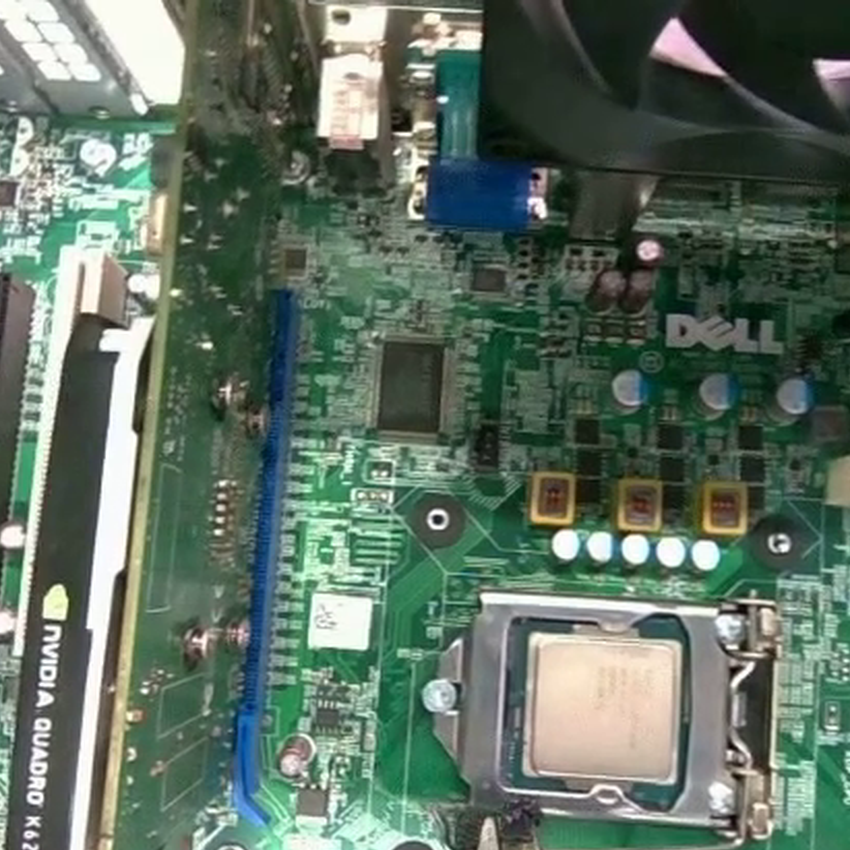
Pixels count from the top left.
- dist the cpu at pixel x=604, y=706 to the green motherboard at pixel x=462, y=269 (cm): 10.1
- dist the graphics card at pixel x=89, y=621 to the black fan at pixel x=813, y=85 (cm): 13.1
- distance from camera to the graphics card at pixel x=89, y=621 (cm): 10.9
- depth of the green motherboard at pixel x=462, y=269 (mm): 186
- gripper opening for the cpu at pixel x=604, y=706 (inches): 1.3
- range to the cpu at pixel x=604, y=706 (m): 0.172
